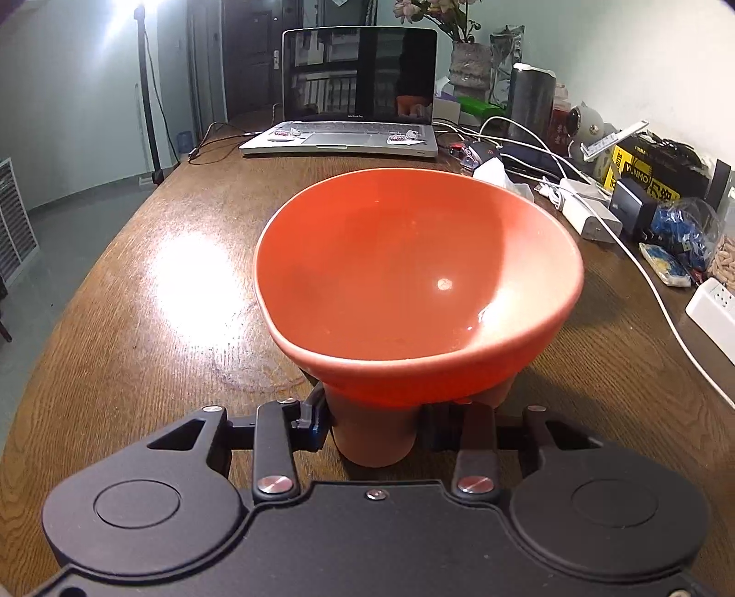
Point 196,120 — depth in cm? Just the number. 289.2
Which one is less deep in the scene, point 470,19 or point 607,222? point 607,222
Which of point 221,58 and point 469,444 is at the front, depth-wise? point 469,444
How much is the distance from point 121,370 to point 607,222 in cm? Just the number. 45.9
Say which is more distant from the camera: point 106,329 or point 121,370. point 106,329
